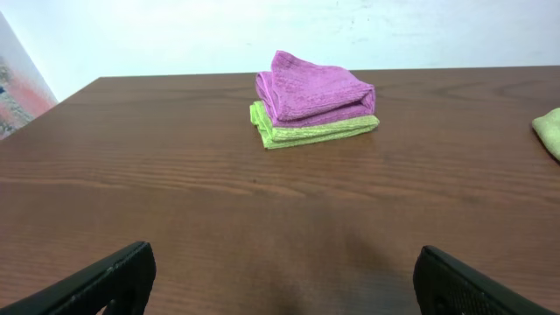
The along-axis distance from the fingertips to the purple terry cloth located at x=313, y=95 works out to 0.295 m.
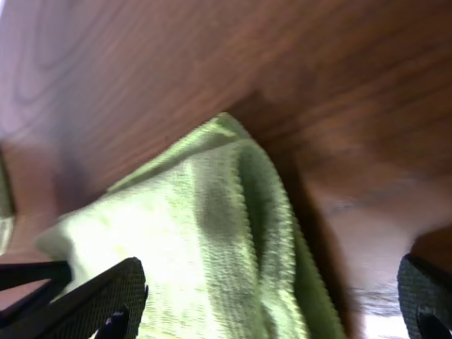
The along-axis distance from the fingertips to the cloth located at x=195, y=216 works out to 0.025 m.
